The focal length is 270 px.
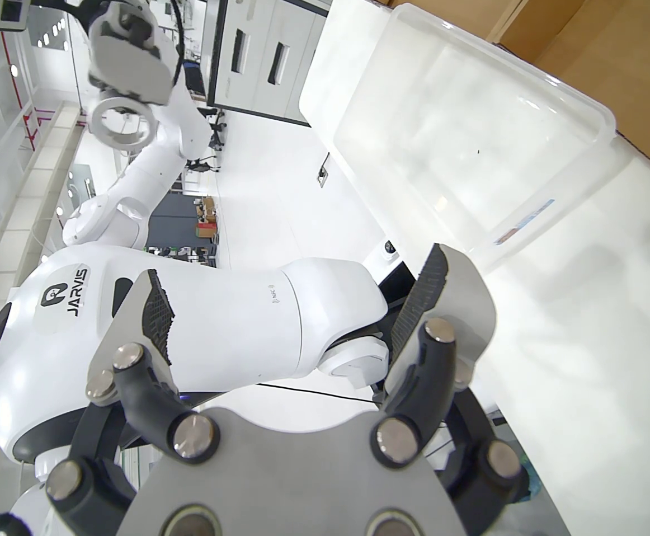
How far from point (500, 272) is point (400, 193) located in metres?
0.199

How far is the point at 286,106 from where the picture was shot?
3.042 feet

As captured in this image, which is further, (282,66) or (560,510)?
(282,66)

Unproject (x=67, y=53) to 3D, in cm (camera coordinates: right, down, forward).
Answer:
(-430.2, -360.0, 361.0)

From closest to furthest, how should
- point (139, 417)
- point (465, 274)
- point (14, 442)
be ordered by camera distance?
point (139, 417) → point (465, 274) → point (14, 442)

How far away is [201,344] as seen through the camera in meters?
0.380

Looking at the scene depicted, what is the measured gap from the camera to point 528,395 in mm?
313

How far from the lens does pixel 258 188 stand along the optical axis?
3151 mm

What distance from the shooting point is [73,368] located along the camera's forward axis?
10.74 inches

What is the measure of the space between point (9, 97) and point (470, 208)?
252.35 inches

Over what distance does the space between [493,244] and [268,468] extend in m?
0.362

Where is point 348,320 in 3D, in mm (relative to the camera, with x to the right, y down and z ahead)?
(36, 95, 490)

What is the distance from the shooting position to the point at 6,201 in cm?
332.7

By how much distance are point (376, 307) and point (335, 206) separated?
1.346 m

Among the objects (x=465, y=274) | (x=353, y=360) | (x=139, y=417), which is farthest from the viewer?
(x=353, y=360)

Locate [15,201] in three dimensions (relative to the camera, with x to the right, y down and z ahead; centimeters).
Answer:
(-486.6, -102.7, 349.0)

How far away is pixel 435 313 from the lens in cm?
8.7

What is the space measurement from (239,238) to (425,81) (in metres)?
3.416

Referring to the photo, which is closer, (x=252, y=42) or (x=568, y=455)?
(x=568, y=455)

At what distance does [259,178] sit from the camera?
310.6cm

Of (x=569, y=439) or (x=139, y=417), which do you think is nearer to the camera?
(x=139, y=417)

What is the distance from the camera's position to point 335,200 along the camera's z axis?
1.790 meters

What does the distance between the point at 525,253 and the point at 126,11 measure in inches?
17.53
